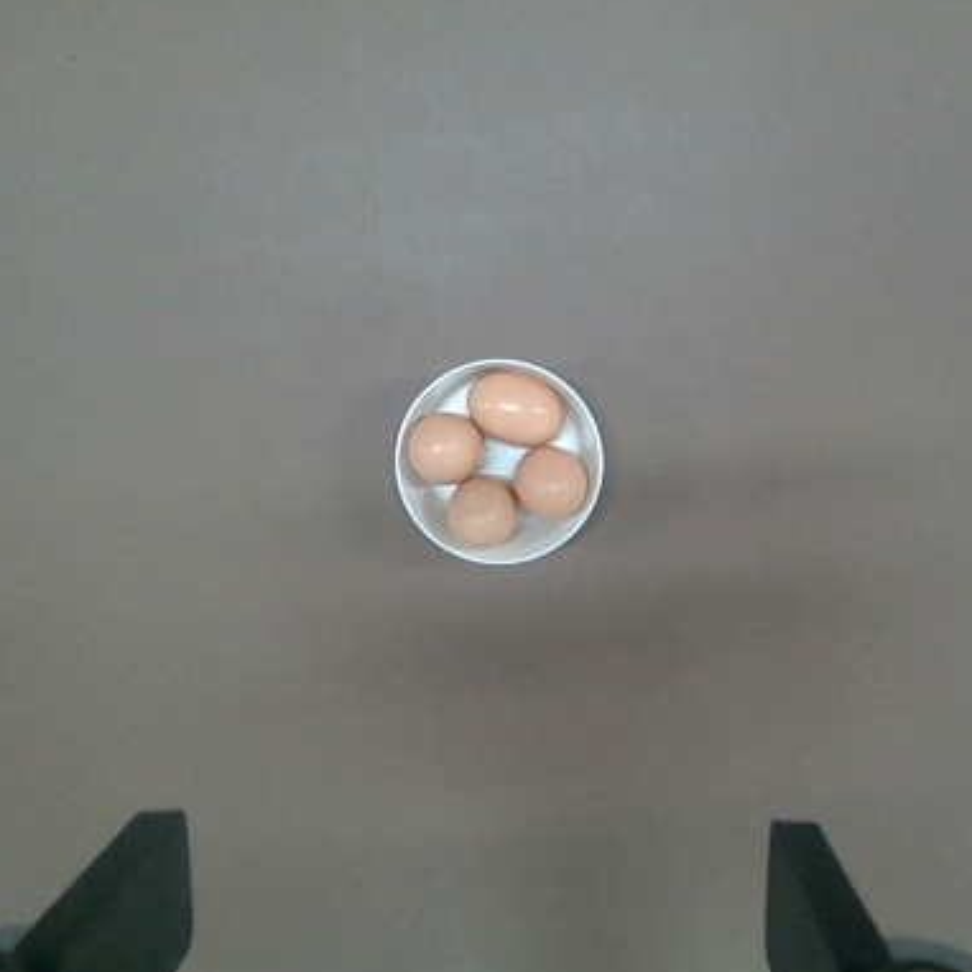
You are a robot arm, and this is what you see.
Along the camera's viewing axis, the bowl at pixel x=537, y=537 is 58 cm out.
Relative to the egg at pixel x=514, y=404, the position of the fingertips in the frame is lower.
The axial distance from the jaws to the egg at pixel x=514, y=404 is 41 cm.
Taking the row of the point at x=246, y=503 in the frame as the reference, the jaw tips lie below it.
